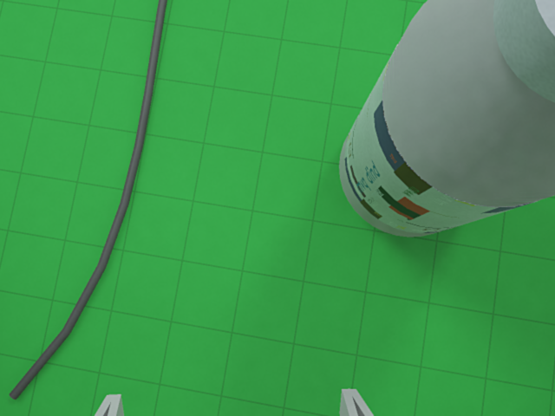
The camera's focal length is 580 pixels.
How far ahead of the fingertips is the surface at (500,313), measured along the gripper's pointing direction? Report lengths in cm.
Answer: about 5.4 centimetres
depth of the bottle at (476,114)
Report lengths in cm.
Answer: about 10.2 centimetres
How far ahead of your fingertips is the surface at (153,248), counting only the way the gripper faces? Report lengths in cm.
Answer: about 7.4 centimetres
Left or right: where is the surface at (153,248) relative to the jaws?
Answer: left
